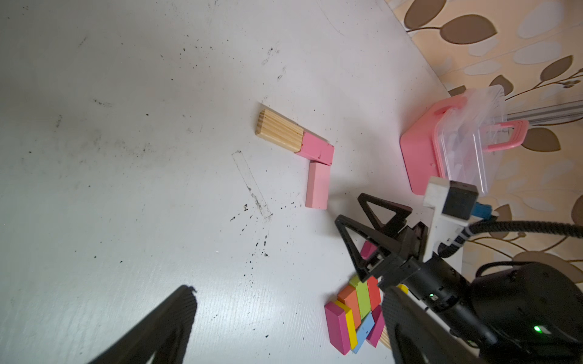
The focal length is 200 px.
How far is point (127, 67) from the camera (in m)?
0.18
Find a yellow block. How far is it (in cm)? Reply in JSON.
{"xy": [341, 305], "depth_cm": 30.9}
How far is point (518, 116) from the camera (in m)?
0.67
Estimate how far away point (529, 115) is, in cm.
65.3
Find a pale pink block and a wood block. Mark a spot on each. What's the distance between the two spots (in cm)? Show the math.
Pale pink block: at (318, 173), depth ~ 28.3 cm
Wood block: at (276, 129), depth ~ 24.5 cm
Offset in the image plane ~ 7.4 cm
Depth offset = 28.3 - 24.5 = 3.8 cm
Total distance = sqrt(offset in the image plane**2 + depth offset**2) = sqrt(7.4**2 + 3.8**2) = 8.3 cm
